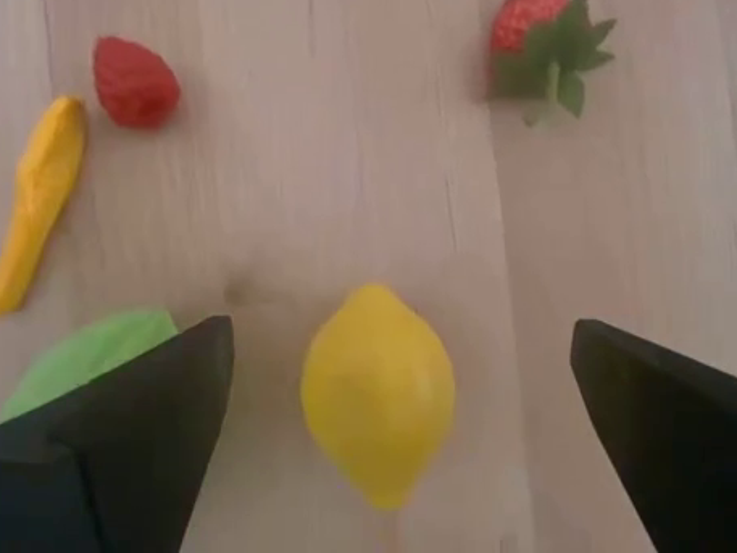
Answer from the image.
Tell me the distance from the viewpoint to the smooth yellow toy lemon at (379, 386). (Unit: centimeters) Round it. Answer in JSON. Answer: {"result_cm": 13}
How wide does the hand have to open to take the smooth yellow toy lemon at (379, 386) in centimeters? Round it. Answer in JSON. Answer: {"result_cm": 4}
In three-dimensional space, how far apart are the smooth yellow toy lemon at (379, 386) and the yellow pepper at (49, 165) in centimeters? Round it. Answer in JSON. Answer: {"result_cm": 11}
